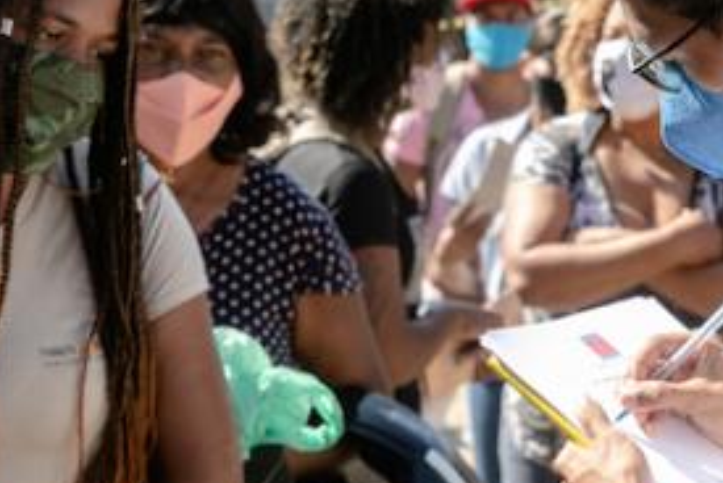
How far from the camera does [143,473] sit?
237 centimetres

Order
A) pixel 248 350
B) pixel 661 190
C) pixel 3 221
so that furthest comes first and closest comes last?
pixel 661 190 > pixel 248 350 > pixel 3 221

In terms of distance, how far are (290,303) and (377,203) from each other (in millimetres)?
483

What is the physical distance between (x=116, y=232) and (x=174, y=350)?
0.52 feet

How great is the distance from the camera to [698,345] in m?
2.34

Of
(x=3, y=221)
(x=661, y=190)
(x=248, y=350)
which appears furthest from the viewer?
(x=661, y=190)

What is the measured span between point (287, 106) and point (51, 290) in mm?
1891

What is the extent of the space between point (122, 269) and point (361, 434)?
98 cm

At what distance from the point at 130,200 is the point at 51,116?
14cm

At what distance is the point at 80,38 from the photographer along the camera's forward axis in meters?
2.32

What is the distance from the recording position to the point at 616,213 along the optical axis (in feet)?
13.8

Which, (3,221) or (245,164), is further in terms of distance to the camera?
(245,164)

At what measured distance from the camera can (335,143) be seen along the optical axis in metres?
3.82

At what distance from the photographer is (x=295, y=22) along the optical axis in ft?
13.8

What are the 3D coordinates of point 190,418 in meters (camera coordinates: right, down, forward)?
(-0.19, 0.20, 2.42)

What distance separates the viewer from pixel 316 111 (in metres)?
4.03

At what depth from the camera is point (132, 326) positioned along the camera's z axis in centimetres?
233

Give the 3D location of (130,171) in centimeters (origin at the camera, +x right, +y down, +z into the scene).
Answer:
(-26, -8, 237)

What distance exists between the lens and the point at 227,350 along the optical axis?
9.44ft

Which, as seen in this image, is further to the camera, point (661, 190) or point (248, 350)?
point (661, 190)

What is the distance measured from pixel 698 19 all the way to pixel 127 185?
75 centimetres

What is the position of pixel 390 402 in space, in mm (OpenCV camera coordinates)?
(45, 250, 3282)
